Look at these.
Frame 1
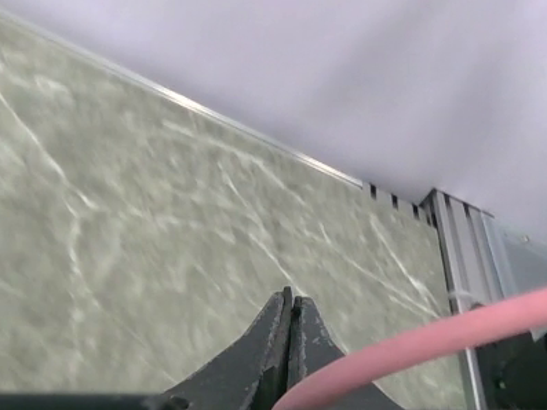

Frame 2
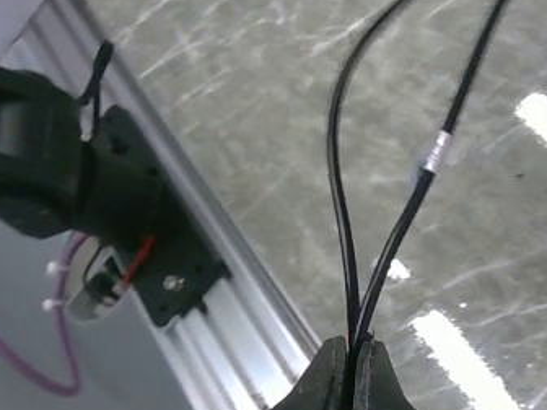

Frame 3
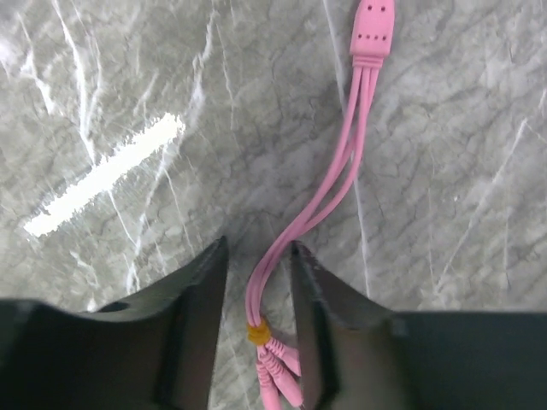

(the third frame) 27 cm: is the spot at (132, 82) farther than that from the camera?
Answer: Nope
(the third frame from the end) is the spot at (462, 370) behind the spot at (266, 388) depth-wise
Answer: Yep
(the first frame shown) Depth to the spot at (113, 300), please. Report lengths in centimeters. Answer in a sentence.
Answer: The camera sees the spot at (113, 300) at a depth of 34.6 cm.
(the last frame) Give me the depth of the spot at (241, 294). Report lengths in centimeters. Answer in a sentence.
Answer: The estimated depth of the spot at (241, 294) from the camera is 16.2 cm.
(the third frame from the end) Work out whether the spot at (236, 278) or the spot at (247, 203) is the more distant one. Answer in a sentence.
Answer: Comparing how far the spot at (236, 278) and the spot at (247, 203) are from the camera, the farther is the spot at (247, 203).
